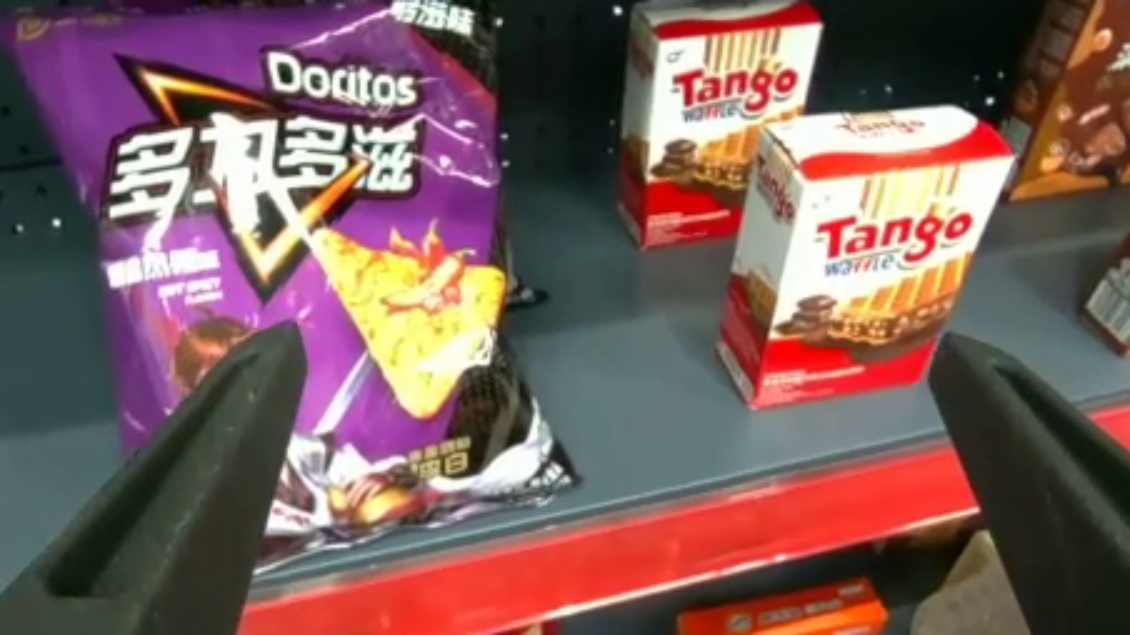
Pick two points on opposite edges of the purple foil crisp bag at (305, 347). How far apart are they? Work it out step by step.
Actual span: about 21.7 cm
Edges: (245, 7), (340, 544)
Span in the image = sqrt((340 - 245)^2 + (544 - 7)^2) = 545 px
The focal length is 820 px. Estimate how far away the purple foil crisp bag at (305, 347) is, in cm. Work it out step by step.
Depth = focal length * actual span / span in the image = 820 * 21.7 / 545 = 32.6 cm
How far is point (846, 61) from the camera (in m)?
0.584
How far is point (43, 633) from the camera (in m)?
0.070
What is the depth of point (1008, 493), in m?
0.104
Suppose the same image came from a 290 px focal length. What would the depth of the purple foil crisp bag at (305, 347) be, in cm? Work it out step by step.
Depth = focal length * actual span / span in the image = 290 * 21.7 / 545 = 11.5 cm
